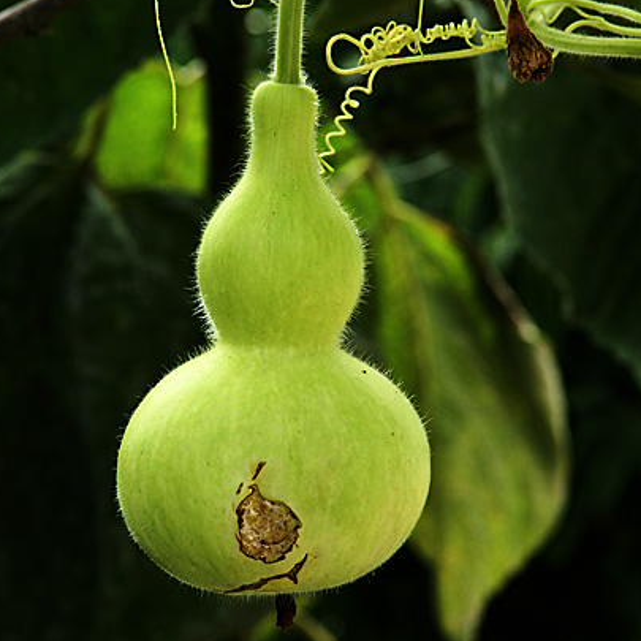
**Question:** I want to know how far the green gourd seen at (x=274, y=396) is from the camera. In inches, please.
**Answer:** Maybe 21.3 in.

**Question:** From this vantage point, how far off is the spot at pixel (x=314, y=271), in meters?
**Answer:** The depth is 0.571 m.

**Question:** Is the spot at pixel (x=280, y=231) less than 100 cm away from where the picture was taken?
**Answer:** Yep

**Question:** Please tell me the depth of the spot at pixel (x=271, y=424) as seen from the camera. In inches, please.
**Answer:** Looks like 21.0 in.

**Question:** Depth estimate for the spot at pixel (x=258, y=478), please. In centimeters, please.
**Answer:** Around 52.5 cm.

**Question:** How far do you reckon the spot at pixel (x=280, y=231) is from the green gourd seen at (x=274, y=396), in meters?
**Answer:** Roughly 0.055 m in a straight line.

